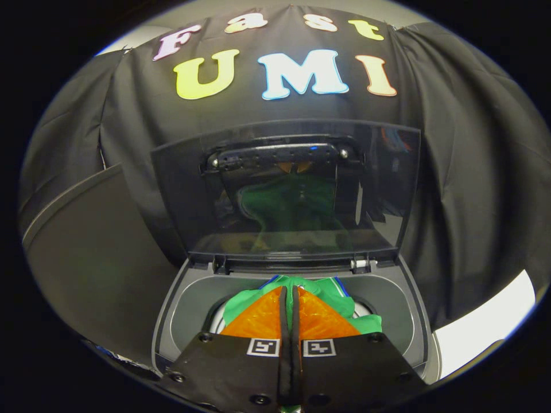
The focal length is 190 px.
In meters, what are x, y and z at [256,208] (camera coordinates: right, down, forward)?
(-0.025, 0.003, 0.245)

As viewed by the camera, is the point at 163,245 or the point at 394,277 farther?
the point at 163,245

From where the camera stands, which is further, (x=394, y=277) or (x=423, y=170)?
(x=423, y=170)

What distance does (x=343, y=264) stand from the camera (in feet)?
0.86

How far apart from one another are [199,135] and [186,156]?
0.121ft

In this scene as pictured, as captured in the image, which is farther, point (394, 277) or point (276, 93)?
point (276, 93)

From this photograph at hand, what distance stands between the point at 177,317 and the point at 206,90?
2.969 feet

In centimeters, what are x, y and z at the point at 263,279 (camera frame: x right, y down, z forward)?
(-2.0, 12.6, 26.4)

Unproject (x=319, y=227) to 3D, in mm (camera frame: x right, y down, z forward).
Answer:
(59, 32, 246)

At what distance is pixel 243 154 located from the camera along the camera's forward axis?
210 millimetres

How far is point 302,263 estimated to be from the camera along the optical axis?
0.895 ft

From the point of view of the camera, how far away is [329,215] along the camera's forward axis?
0.773ft

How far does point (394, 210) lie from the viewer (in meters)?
0.22

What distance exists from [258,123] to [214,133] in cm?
5.5

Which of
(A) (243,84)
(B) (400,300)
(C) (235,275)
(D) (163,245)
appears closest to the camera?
(B) (400,300)

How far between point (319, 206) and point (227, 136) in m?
0.15

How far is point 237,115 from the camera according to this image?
2.266ft

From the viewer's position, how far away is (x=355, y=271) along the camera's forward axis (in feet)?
0.82

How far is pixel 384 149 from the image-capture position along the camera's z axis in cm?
18.4

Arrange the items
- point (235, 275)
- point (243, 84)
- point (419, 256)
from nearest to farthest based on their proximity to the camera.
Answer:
point (235, 275) < point (243, 84) < point (419, 256)

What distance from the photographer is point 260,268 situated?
0.28 metres

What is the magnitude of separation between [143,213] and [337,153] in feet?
3.37

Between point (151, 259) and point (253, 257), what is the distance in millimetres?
222
